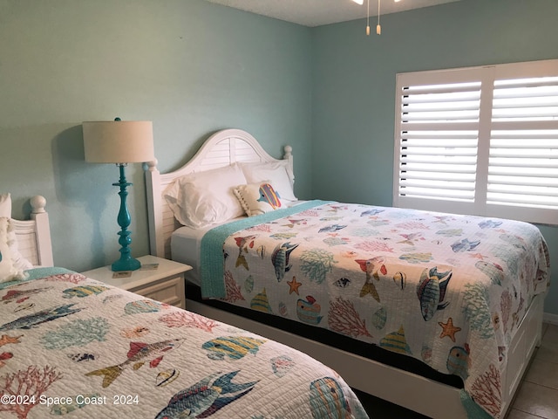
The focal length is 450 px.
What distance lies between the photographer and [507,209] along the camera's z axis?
3.53 metres

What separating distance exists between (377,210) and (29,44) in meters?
2.49

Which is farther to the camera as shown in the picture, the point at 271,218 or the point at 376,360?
the point at 271,218

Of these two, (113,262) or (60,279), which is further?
(113,262)

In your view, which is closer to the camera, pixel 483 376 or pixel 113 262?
pixel 483 376

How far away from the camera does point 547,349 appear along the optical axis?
3.01 meters

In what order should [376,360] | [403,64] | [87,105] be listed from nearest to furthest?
[376,360]
[87,105]
[403,64]

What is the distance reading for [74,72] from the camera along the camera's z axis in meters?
2.61

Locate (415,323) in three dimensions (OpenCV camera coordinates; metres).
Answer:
(0.63, 0.53, 2.07)

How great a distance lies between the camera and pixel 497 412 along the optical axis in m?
1.84

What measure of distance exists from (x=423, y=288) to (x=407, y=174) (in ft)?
7.02

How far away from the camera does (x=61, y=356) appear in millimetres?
1335

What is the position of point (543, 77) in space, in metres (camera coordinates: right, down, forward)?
(1.93, -0.96, 3.26)

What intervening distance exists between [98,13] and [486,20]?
2805 mm

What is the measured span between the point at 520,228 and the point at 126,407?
257cm

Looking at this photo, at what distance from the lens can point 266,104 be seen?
13.2 feet

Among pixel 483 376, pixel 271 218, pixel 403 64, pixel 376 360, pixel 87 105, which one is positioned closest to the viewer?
pixel 483 376

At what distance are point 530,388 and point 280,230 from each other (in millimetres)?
1705

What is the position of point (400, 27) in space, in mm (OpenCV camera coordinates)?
(1050, -1570, 3867)

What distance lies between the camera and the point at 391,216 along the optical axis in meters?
3.22

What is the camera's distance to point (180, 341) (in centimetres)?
142

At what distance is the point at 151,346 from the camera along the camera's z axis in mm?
1394

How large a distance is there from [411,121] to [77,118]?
2692 millimetres
